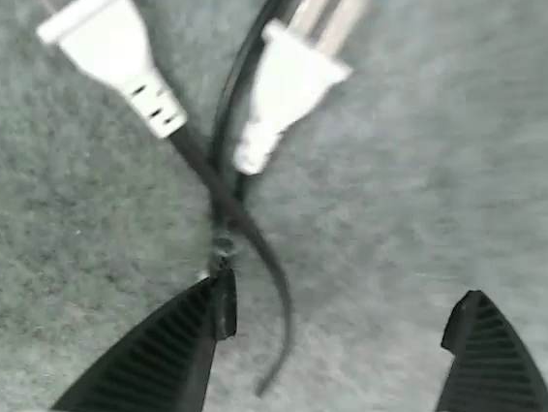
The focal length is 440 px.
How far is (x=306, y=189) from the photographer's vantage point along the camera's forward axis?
147 mm

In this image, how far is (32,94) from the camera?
0.406 ft

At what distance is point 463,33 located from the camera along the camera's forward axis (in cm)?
13.5

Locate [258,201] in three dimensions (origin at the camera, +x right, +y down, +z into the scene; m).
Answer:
(-0.005, -0.002, 0.145)

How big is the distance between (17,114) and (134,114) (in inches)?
1.26

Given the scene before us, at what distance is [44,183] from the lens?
134 mm

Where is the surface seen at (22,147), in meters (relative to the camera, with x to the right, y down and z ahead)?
(-0.074, -0.017, 0.129)

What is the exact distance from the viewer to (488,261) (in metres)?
0.17

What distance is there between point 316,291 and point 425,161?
0.06m

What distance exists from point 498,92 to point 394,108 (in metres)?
0.04

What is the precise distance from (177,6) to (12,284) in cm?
10.3

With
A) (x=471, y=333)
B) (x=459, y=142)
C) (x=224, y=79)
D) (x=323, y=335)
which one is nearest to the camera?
(x=471, y=333)

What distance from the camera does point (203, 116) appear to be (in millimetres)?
133

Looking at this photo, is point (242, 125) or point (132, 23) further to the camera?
point (242, 125)

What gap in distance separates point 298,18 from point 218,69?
0.087ft

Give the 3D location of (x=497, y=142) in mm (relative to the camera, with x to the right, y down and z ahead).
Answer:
(77, -22, 153)

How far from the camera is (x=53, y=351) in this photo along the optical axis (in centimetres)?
15.6

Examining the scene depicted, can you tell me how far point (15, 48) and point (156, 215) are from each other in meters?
0.06

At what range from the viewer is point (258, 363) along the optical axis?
6.88 inches

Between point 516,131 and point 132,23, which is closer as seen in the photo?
point 132,23

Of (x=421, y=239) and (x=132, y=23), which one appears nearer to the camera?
(x=132, y=23)

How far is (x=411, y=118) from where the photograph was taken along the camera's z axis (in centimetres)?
14.4

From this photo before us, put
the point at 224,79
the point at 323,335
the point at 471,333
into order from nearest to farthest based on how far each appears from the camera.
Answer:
the point at 471,333 < the point at 224,79 < the point at 323,335
